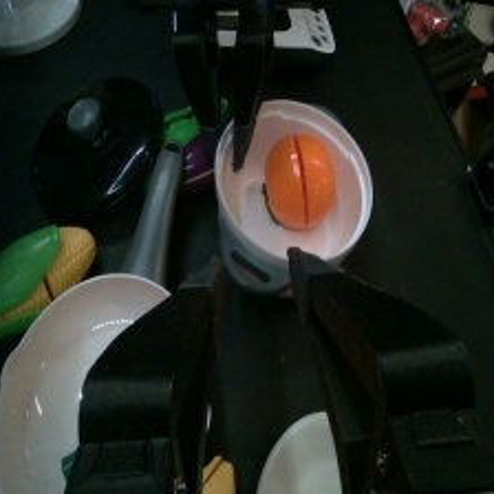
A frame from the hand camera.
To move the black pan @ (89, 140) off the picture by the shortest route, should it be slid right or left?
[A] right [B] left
B

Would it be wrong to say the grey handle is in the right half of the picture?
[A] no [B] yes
B

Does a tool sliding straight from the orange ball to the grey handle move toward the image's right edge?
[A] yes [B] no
B

